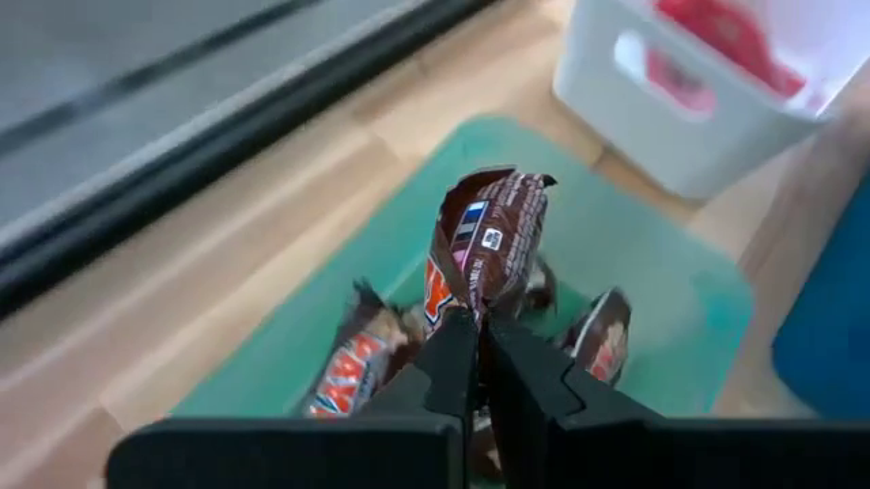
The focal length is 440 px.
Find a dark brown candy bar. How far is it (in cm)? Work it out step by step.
Pixel: (494, 208)
Edge pixels: (433, 240), (530, 266)
Span in pixels = √((530 - 433)² + (266 - 240)²) = 100 px
Real span ≈ 2.7 cm
Depth = focal length · real span / span in pixels = 440 · 2.7 / 100 = 11.9 cm
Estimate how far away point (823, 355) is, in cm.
22.4
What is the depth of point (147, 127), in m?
0.236
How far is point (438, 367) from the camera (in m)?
0.073
